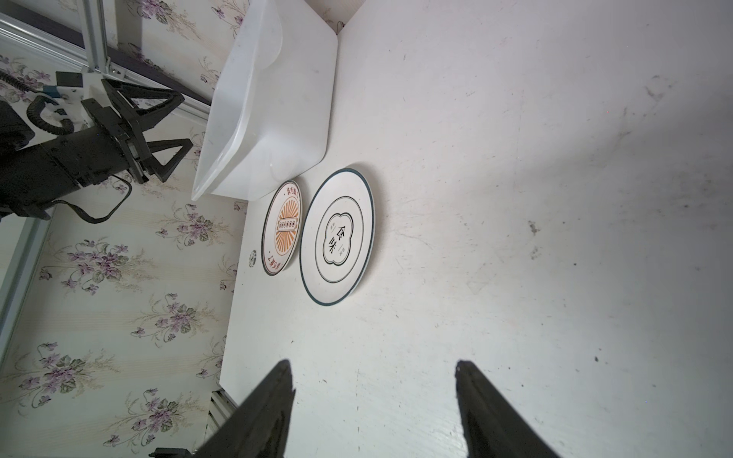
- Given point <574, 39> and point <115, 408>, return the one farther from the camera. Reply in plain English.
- I'd go with point <115, 408>.
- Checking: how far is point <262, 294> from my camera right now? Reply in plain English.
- Roughly 55.4 cm from the viewpoint.
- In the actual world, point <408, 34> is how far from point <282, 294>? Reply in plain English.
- Estimated: 44.4 cm.
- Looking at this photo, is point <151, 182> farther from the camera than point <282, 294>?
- Yes
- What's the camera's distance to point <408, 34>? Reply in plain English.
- The depth is 34.9 cm.
